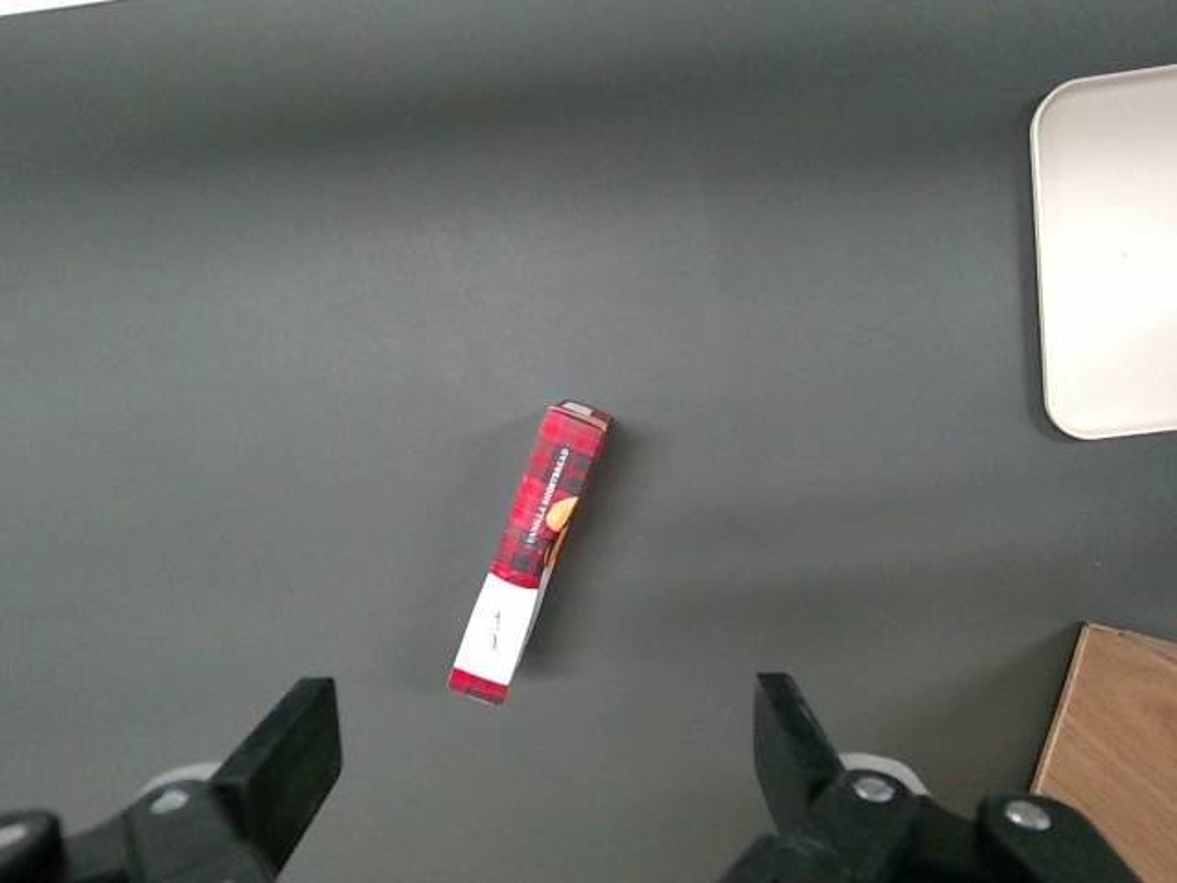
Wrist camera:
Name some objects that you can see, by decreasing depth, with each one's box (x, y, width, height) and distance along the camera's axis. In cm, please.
white tray: [1032, 66, 145, 374]; 52.0 cm
brown wooden block: [1032, 624, 145, 259]; 50.8 cm
red and white box: [449, 401, 162, 304]; 47.6 cm

